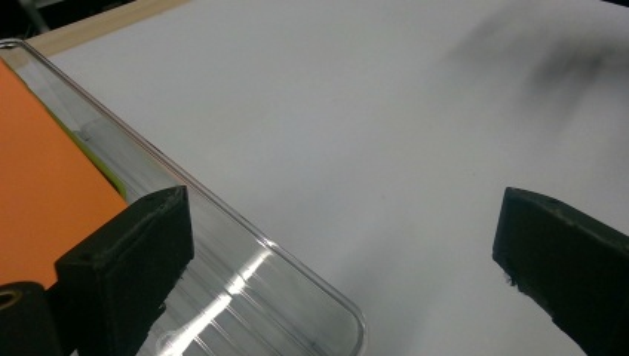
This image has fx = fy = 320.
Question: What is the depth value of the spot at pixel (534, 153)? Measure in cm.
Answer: 25.3cm.

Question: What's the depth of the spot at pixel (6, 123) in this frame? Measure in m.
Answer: 0.158m.

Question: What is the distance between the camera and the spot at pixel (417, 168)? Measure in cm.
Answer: 23.7cm.

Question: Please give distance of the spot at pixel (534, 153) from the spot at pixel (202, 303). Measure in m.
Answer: 0.262m.

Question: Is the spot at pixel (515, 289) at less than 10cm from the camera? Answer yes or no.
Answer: No.

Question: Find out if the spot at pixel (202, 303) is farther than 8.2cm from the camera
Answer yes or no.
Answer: Yes.

